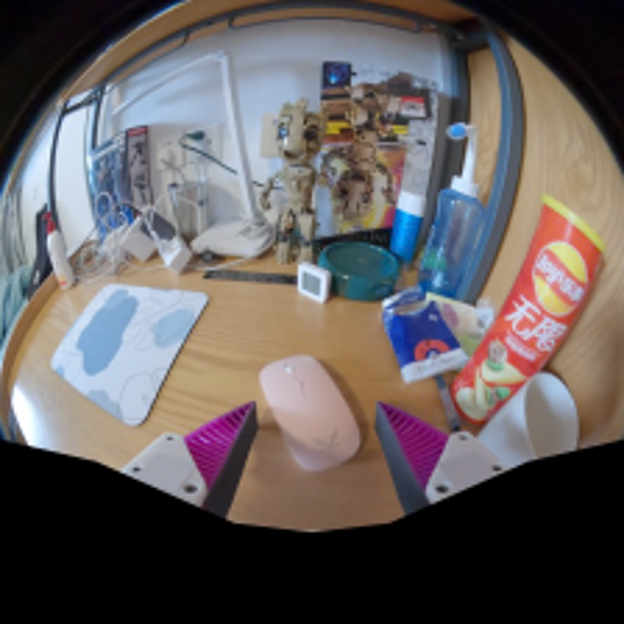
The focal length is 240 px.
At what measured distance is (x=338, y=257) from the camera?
356mm

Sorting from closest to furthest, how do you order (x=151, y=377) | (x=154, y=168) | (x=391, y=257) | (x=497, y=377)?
1. (x=497, y=377)
2. (x=151, y=377)
3. (x=391, y=257)
4. (x=154, y=168)

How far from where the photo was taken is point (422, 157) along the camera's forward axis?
1.011ft

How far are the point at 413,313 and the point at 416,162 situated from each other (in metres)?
0.253

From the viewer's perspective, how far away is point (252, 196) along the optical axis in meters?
0.394

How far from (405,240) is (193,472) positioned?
1.300 feet

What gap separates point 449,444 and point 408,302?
226 mm

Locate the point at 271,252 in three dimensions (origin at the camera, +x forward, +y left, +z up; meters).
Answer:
(0.423, 0.073, 0.106)

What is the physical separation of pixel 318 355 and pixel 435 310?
0.506 ft

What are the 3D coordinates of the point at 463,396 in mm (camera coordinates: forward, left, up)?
(189, -144, -82)

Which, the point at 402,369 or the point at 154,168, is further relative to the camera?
the point at 154,168

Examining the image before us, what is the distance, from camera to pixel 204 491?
6.1 centimetres

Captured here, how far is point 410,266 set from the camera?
39.1 centimetres

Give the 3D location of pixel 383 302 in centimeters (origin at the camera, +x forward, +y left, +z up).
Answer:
(33.2, -9.9, 1.3)

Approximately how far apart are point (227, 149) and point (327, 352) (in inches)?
17.36

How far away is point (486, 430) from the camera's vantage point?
0.496 ft

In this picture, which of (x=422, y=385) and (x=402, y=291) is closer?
(x=422, y=385)

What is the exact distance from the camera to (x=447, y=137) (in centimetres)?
29.0

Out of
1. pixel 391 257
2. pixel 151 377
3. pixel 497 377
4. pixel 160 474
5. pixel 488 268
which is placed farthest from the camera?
pixel 391 257

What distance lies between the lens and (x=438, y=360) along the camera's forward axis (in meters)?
0.224

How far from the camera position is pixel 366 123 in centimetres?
28.9

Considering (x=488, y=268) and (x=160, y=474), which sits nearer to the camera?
(x=160, y=474)

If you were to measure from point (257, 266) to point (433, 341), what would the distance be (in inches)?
11.24
